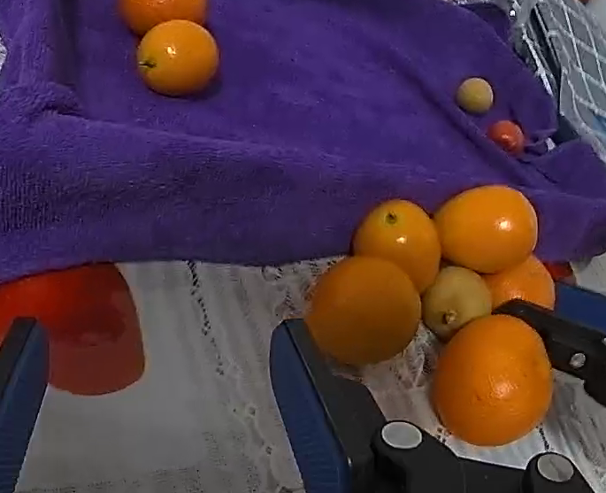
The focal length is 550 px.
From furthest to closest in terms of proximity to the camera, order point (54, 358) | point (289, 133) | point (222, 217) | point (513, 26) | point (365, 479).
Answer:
point (513, 26), point (289, 133), point (222, 217), point (54, 358), point (365, 479)

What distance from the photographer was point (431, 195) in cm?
19.8

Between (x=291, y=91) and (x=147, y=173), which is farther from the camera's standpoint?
(x=291, y=91)

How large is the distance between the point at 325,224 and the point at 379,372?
5.3 centimetres

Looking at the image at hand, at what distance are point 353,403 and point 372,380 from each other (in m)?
0.087

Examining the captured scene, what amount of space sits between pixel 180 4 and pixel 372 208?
0.405 ft

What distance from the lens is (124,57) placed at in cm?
21.4

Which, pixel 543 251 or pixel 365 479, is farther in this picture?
pixel 543 251

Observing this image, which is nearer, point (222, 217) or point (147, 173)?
point (147, 173)

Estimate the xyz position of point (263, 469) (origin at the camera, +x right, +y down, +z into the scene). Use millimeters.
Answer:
(-8, 60, 138)

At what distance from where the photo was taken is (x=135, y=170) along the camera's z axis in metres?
0.140

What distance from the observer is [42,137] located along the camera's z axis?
12.4 cm

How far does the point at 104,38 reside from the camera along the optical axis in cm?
21.7

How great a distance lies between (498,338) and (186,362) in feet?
0.319

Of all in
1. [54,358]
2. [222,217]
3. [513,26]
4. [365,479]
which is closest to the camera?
[365,479]

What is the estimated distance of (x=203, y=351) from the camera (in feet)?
0.500

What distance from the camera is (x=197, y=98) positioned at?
8.54 inches

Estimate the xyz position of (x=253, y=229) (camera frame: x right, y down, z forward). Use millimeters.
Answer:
(-16, -5, 172)

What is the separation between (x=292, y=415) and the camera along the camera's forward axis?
0.098 meters

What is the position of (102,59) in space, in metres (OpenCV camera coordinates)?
(-0.082, -0.078, 0.206)

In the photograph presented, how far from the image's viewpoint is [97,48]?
8.31 inches

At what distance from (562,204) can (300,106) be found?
0.450ft

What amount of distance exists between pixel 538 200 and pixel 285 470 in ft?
0.542
